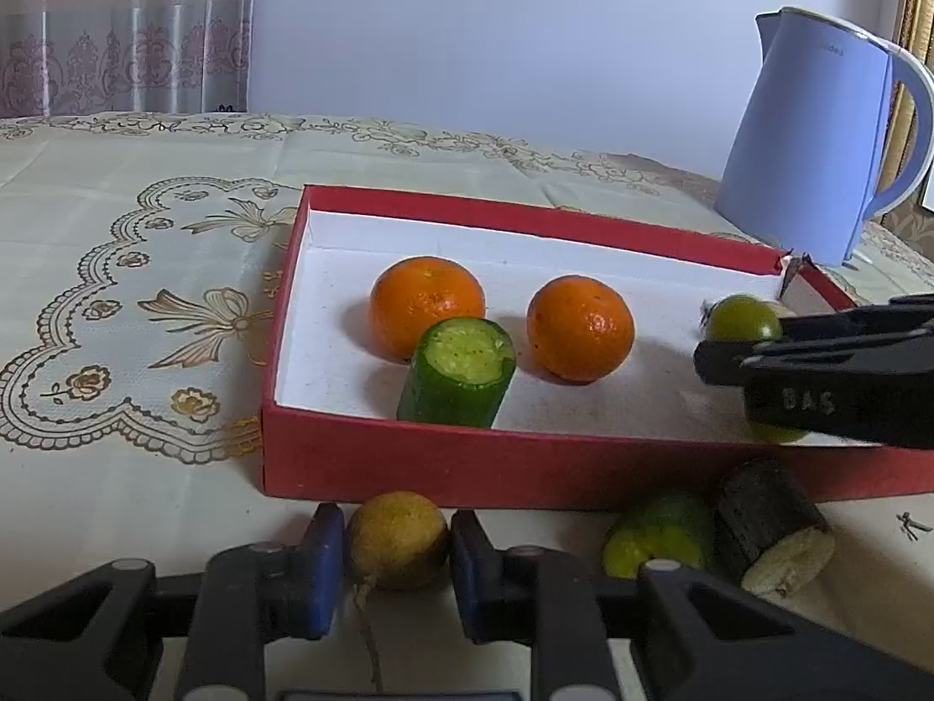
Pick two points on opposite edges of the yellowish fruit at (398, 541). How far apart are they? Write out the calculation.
Physical size ≈ 2.5 cm
Edges: (398, 491), (398, 589)
Size in pixels = 589 − 491 = 98 px
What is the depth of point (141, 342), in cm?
23.9
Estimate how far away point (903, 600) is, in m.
0.167
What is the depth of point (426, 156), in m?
0.528
